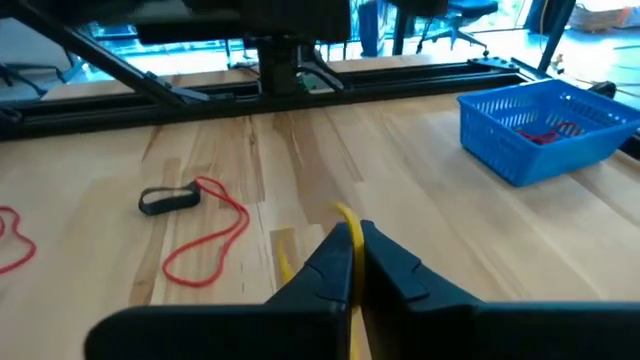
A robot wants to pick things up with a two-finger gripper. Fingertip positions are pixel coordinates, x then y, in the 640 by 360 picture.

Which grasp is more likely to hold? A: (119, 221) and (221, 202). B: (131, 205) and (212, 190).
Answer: B

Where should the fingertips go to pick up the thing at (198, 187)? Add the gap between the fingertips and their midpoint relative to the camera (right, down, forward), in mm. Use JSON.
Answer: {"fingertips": [[122, 207], [220, 193]], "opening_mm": 88, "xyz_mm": [-145, 19, 304]}

